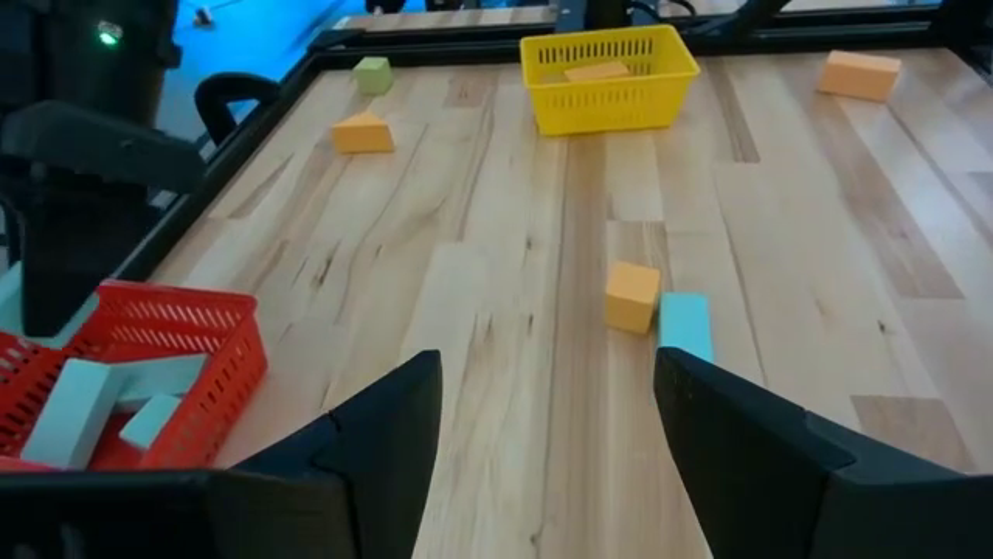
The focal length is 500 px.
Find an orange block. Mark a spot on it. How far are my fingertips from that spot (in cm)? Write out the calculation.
Where the fingertips would meet: at (548, 372), depth ≈ 11.0 cm
Orange block: at (360, 134), depth ≈ 48.2 cm
Forward = object depth - fingertip depth = 48.2 - 11.0 = 37.2 cm
Right of the fingertips ≈ -14.6 cm
Down from the fingertips ≈ -16.3 cm
Distance = √(forward² + right² + down²) = √(37.2² + (-14.6)² + (-16.3)²) = 43.2 cm
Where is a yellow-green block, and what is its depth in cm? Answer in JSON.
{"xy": [374, 75], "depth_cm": 56.9}
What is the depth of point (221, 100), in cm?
55.1
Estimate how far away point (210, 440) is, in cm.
27.2
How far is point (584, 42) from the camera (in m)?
0.517
